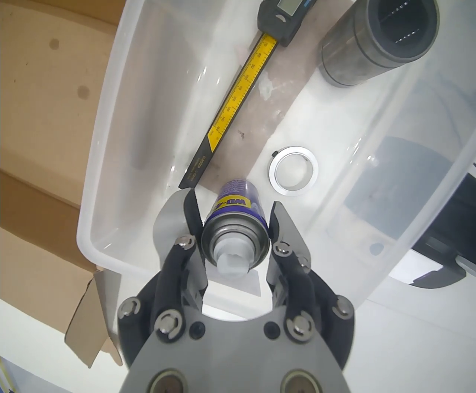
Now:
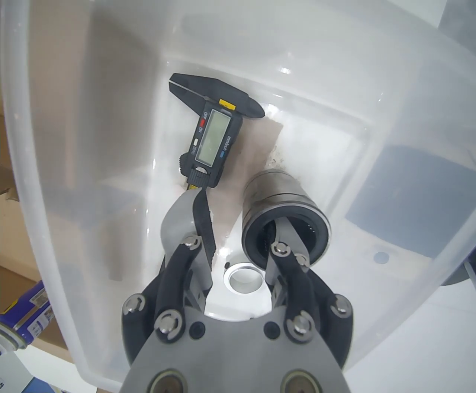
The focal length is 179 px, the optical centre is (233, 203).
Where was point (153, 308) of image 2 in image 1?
on the gripper
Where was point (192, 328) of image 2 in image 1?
on the gripper
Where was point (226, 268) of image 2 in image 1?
[274, 156]
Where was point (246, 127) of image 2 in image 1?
out of view
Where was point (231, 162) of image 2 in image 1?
[304, 29]
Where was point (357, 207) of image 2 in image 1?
[410, 104]
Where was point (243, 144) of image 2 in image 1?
[319, 14]
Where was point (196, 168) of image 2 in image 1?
[277, 15]
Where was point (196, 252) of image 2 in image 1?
on the gripper
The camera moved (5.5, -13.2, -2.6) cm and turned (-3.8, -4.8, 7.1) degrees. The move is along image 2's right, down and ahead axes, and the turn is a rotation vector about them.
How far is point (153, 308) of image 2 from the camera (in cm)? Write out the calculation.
Match in image 1: it moves with the camera, so can't triangulate
Estimated depth: about 7.2 cm
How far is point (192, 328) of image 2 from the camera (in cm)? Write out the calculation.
Match in image 1: it moves with the camera, so can't triangulate
Estimated depth: about 6.1 cm
